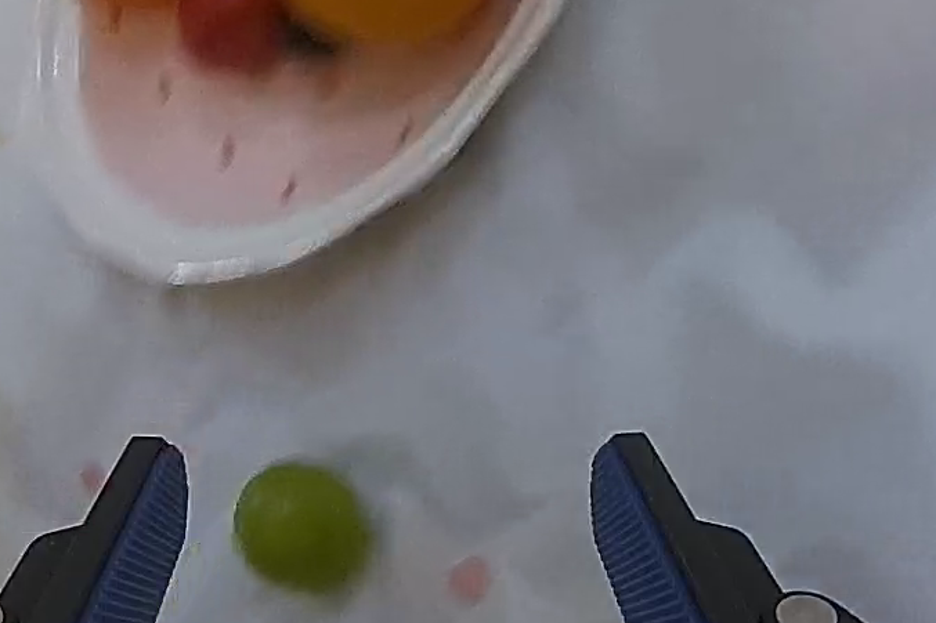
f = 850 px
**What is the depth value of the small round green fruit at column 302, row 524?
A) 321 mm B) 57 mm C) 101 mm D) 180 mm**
D

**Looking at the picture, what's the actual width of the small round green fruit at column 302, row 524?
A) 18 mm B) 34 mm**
B

